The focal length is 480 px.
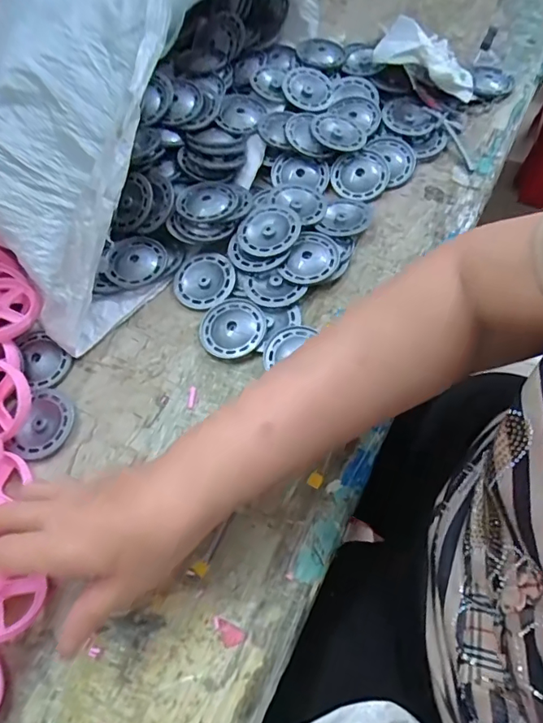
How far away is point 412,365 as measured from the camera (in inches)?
10.86

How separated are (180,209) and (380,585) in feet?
1.236

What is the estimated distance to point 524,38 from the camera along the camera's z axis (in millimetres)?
569

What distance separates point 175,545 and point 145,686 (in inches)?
5.01

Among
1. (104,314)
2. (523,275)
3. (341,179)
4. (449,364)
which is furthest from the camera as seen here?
(341,179)

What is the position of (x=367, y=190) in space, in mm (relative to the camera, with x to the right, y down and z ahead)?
(94, -169, 478)

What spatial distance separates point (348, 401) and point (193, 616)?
187mm

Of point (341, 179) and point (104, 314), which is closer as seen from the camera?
point (104, 314)

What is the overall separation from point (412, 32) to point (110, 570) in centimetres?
56.8

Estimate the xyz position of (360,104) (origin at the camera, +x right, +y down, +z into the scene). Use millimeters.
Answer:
(95, -273, 513)

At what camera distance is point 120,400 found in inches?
15.92

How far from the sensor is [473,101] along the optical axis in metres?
0.517

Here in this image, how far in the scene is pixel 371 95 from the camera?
521mm

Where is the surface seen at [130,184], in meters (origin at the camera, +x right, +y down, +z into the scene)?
(-0.133, -0.167, 0.456)

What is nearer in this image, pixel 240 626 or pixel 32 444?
pixel 240 626

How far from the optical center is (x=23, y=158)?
0.383 meters

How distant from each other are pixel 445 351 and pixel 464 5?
1.872 ft

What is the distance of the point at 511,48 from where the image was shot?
0.558m

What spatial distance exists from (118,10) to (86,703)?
527mm

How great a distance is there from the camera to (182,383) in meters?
0.405

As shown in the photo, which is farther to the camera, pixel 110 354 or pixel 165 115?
pixel 165 115

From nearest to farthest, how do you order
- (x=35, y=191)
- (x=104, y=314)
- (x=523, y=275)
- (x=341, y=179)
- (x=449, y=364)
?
(x=523, y=275) < (x=449, y=364) < (x=35, y=191) < (x=104, y=314) < (x=341, y=179)

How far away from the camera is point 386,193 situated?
478 mm
